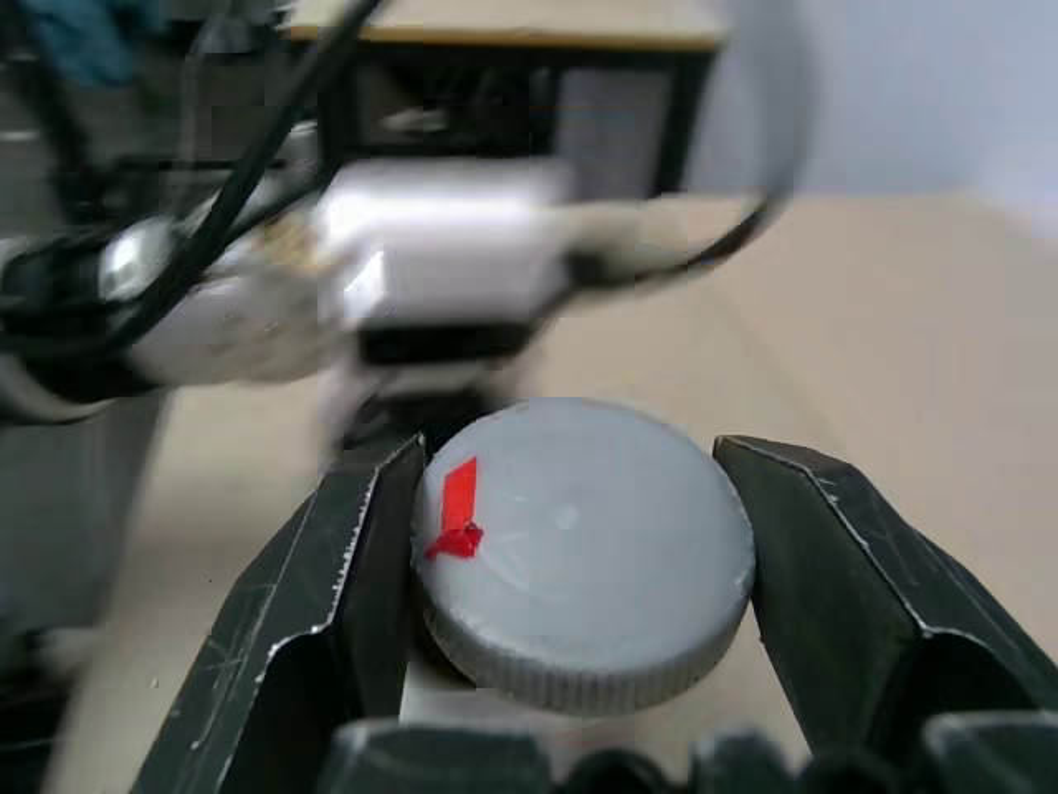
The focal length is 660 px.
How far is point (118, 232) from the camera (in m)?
0.224
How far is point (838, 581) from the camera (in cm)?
6.8
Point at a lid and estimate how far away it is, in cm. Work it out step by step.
Location: (579, 571)
Opposite edges: (412, 541), (753, 572)
Size in pixels = √((753 - 412)² + (572 - 541)²) = 342 px
Physical size ≈ 4.3 cm
Distance from the camera = focal length × physical size / size in pixels = 660 × 4.3 / 342 = 8.3 cm
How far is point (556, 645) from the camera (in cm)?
7.3
